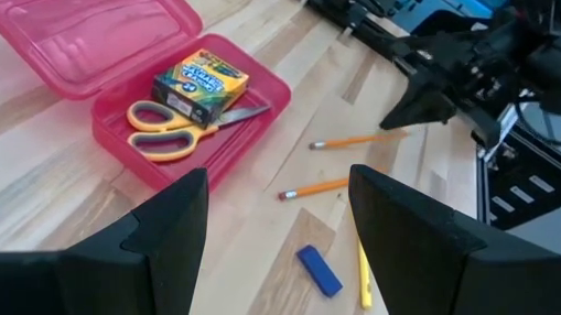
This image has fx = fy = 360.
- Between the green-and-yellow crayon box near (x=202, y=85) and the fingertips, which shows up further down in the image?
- In the image, the fingertips appear further down.
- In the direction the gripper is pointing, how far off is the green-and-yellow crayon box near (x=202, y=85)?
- 286 millimeters from the fingertips.
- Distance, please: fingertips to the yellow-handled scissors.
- Approximately 285 millimeters.
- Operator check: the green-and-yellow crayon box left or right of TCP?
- I'd say left.
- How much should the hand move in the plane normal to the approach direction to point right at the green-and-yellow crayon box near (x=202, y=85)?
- Go 59 millimeters to the left and 43 millimeters down.
